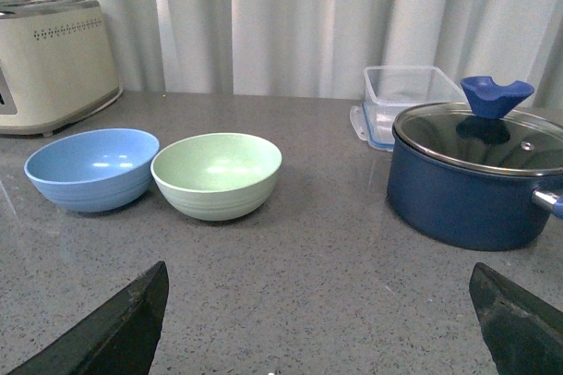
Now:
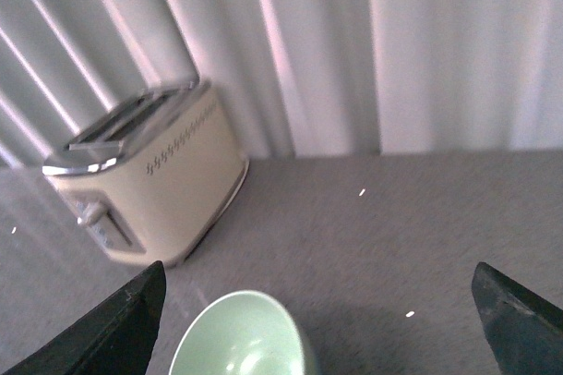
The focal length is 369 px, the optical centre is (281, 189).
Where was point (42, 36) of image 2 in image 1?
out of view
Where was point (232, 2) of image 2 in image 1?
out of view
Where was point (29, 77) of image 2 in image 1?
out of view
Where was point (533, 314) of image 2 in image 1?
on the gripper
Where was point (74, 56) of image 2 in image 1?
out of view
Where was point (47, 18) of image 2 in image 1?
out of view
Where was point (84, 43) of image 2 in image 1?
out of view
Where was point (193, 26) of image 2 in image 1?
out of view
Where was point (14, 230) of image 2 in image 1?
out of view
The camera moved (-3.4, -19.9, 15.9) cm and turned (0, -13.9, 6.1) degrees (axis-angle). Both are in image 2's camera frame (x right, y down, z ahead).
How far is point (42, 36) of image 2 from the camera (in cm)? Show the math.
Same point in image 1: out of view, so can't triangulate
Depth: about 66.2 cm
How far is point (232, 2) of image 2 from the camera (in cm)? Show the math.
Same point in image 1: out of view, so can't triangulate
Depth: about 51.6 cm
